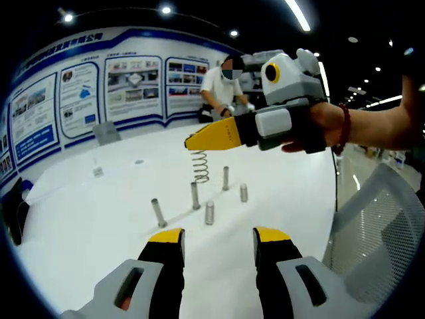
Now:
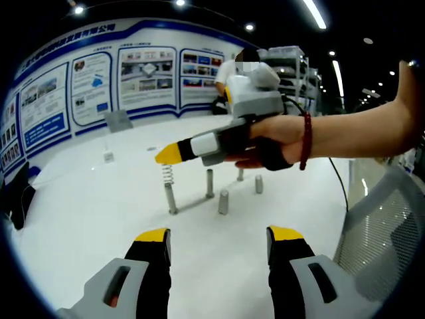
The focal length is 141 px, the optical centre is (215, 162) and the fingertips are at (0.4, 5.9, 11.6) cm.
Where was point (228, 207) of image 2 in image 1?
[214, 216]
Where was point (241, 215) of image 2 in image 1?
[227, 223]
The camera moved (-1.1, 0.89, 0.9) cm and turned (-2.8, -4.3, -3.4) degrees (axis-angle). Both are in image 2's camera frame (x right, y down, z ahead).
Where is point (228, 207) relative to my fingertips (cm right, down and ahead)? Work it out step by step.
Match in image 1: (214, 216)
Lens distortion: small
Without the rotation = (214, 216) rotated by (2.8, 4.3, 3.4) degrees = (222, 208)
Disparity in x = 222 - 228 = -6 px, too small to triangulate
Estimated depth ~ 24.5 cm
Right of the camera ~ 2.3 cm
Down from the camera ~ 8.0 cm
From the fingertips = (right, down, depth) - fingertips = (2.3, 8.0, 24.5) - (0.4, 5.9, 11.6) = (1.9, 2.1, 12.9) cm
Between the fingers? no
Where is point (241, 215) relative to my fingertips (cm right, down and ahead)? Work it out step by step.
Match in image 1: (227, 223)
Lens distortion: small
Without the rotation = (227, 223) rotated by (2.8, 4.3, 3.4) degrees = (234, 216)
Disparity in x = 234 - 241 = -7 px, too small to triangulate
Estimated depth ~ 22.5 cm
Right of the camera ~ 4.4 cm
Down from the camera ~ 9.0 cm
From the fingertips = (right, down, depth) - fingertips = (4.4, 9.0, 22.5) - (0.4, 5.9, 11.6) = (4.0, 3.1, 10.9) cm
Between the fingers? no
